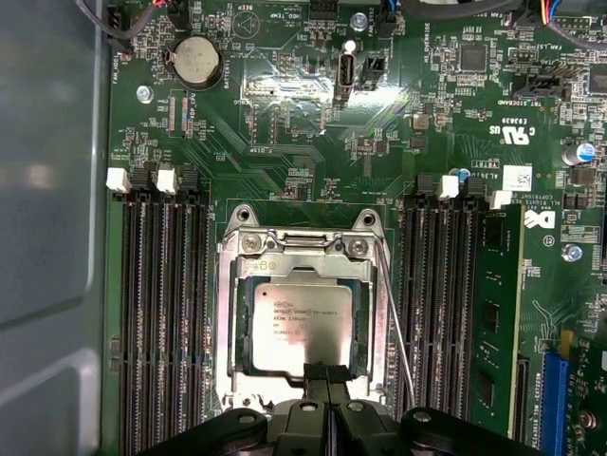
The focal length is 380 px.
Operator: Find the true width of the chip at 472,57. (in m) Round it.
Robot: Looks like 0.01 m.
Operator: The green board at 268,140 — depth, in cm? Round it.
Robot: Looks like 17 cm.
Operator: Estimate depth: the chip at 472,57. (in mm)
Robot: Around 167 mm.
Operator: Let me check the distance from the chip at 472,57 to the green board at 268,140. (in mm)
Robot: I get 99 mm.
